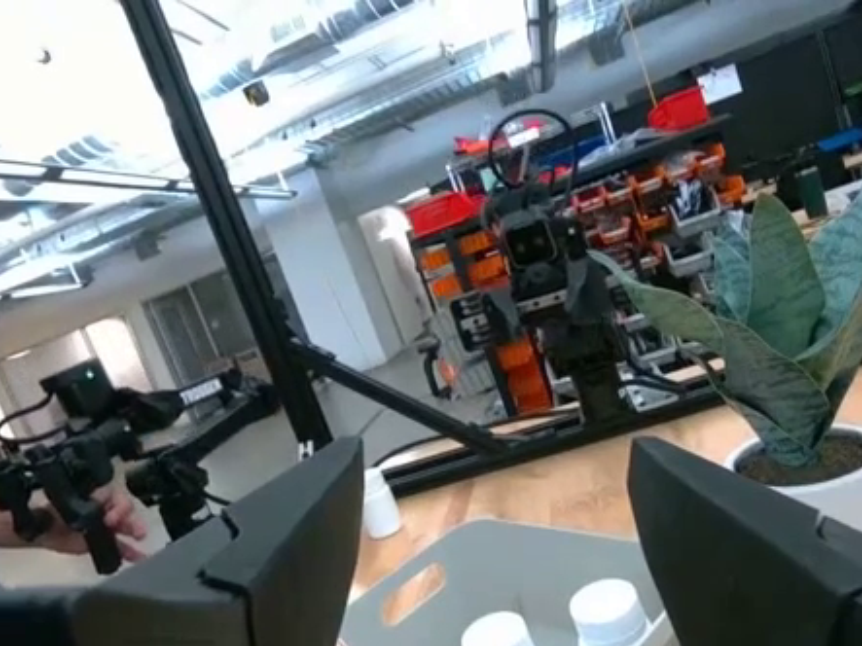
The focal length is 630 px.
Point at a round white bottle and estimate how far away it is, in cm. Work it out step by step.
Pixel: (380, 512)
Edges: (381, 469), (381, 538)
Span in the image = 538 - 469 = 69 px
Real span: about 8.0 cm
Depth = focal length * real span / span in the image = 630 * 8.0 / 69 = 73.0 cm
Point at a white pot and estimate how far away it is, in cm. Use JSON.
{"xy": [861, 499], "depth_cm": 35.6}
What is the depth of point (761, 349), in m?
0.35
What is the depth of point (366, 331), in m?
5.38
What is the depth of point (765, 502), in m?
0.08
